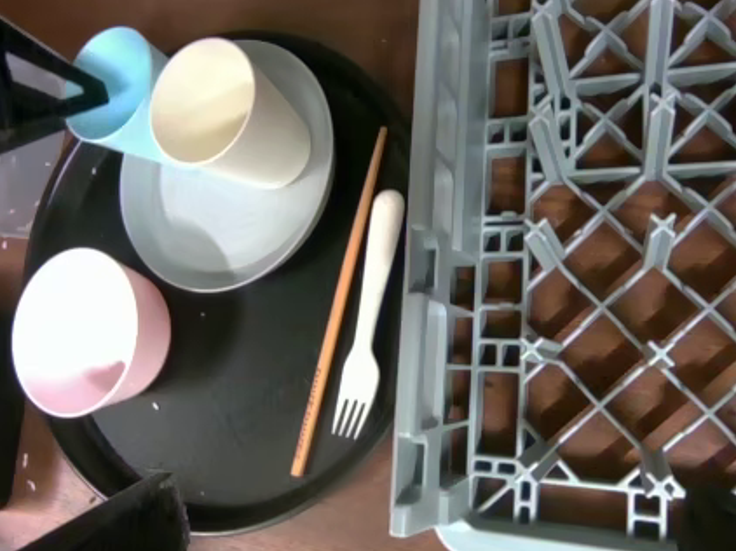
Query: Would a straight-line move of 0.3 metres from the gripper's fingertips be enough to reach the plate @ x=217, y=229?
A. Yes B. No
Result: B.
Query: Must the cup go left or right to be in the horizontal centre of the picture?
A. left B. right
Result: B.
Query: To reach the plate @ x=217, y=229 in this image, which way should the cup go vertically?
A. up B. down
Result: B.
